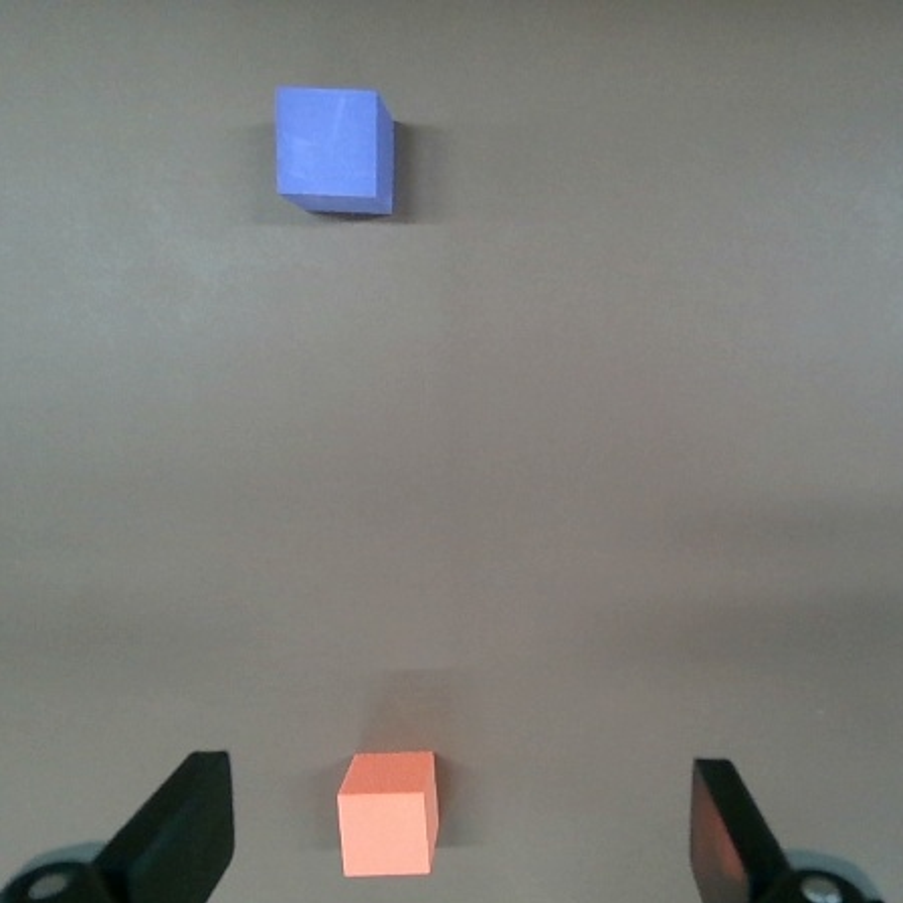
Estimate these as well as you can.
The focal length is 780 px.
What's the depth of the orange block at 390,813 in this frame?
53.8 centimetres

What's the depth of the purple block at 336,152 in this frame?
45.9 centimetres

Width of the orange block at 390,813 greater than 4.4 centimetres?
yes

